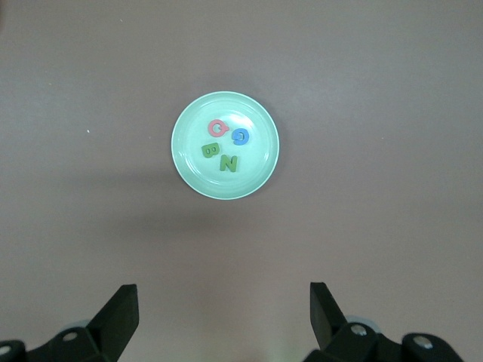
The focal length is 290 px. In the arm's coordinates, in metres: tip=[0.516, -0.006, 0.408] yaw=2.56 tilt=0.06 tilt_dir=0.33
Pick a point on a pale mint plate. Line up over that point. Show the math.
Pale mint plate: pixel (225, 145)
Spot straight below the gripper: (243, 178)
Gap right in the picture ≈ -0.034 m
Gap up in the picture ≈ 0.064 m
Picture right, in the arm's axes = (cos(yaw), sin(yaw)) = (cos(2.56), sin(2.56)) = (-0.836, 0.549)
Picture up, in the arm's axes = (-sin(yaw), cos(yaw)) = (-0.549, -0.836)
Move = gap right × picture right + gap up × picture up = -0.034 × (-0.836, 0.549) + 0.064 × (-0.549, -0.836) = (-0.007, -0.072) m
Goal = tip + move = (0.516, -0.006) + (-0.007, -0.072) = (0.509, -0.078) m
Distance to move = √((-0.007)² + (-0.072)²) = 0.072 m
Lined up to begin with (within 0.02 m)? 0.072 ≥ 0.02, so no
